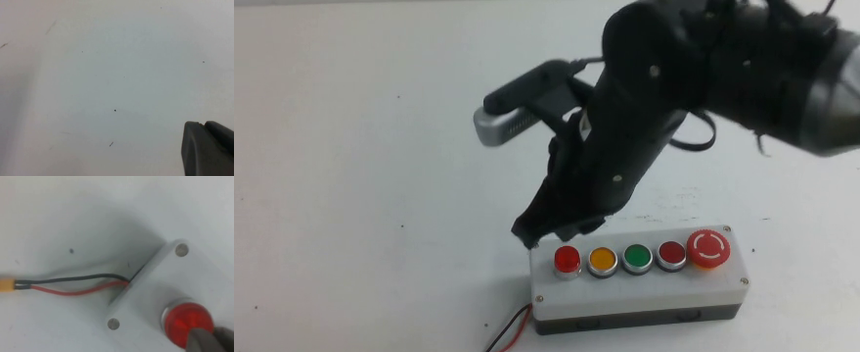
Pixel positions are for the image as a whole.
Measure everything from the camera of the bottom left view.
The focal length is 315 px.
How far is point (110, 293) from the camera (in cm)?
26.5
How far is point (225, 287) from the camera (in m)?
0.187
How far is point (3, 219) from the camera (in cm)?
26.8
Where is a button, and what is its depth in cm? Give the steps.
Pixel: (184, 318)
Edge pixels: (165, 333), (206, 309)
Size in the image = √((206 − 165)² + (333 − 309)²) = 48 px
Actual size ≈ 2.6 cm
Distance = focal length × actual size ÷ size in the image = 315 × 2.6 ÷ 48 = 17.1 cm
